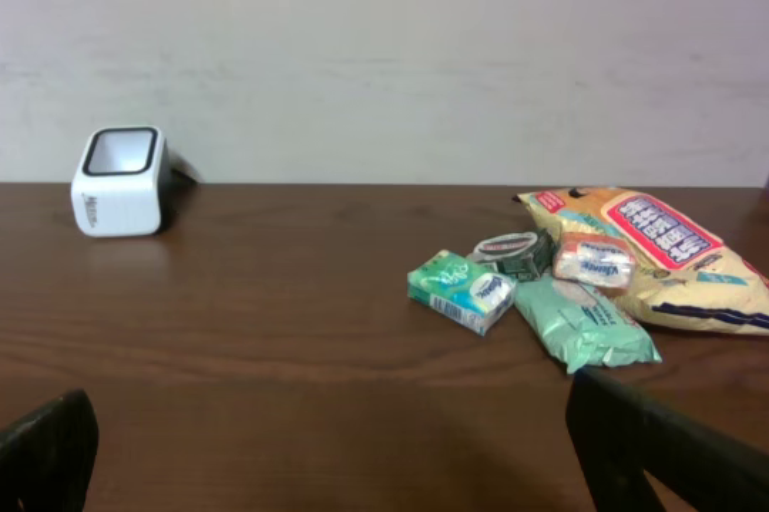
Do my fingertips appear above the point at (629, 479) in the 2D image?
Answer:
Yes.
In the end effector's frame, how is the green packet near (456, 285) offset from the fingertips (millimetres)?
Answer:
The gripper should go 108mm to the right, 107mm down and 259mm forward.
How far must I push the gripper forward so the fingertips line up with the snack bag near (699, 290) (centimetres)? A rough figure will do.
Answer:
22cm in the pointing direction.
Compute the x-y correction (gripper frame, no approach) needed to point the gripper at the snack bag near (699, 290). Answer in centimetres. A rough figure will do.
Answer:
The alignment correction needed for the snack bag near (699, 290) in the gripper's own frame is 27cm to the right and 9cm down.
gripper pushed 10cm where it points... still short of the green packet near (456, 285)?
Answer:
yes
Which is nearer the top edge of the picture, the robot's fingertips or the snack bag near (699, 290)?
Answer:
The snack bag near (699, 290) is closer to the top edge than the robot's fingertips.
